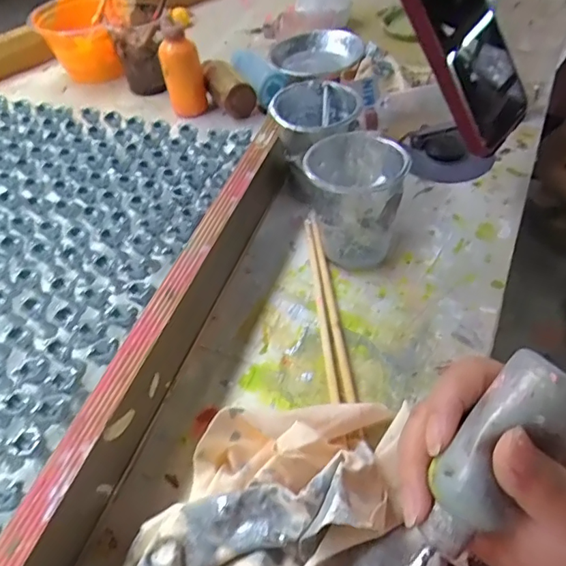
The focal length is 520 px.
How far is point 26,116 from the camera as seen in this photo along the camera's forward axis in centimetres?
49.7

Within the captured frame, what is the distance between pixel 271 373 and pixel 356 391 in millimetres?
53

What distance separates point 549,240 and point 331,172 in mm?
1465

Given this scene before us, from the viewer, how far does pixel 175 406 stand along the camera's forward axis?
30.8 centimetres

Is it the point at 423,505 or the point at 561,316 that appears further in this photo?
the point at 561,316

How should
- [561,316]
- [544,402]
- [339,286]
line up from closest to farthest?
[544,402] < [339,286] < [561,316]

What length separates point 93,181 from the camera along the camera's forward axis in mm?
421

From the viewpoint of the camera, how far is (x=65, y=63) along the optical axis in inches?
22.93

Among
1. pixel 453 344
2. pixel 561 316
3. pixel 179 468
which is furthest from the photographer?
pixel 561 316

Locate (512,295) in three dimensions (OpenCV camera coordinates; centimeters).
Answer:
(66.5, 3.7, 151.1)

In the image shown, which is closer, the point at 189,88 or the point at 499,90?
the point at 499,90

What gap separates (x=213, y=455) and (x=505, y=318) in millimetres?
1373

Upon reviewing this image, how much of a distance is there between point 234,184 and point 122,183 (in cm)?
10.2

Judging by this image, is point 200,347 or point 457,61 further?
point 457,61

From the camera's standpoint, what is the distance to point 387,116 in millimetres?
467

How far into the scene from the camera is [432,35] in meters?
0.35

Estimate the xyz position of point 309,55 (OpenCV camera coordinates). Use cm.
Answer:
(3.0, -25.1, 57.6)

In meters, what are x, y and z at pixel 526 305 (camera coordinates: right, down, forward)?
(0.701, 0.066, 1.499)

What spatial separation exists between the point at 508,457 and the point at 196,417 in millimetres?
177

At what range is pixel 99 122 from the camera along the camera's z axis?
480 millimetres

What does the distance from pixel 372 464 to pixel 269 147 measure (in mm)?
248

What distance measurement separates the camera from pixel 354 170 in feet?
1.19

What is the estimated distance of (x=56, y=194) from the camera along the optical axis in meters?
0.41
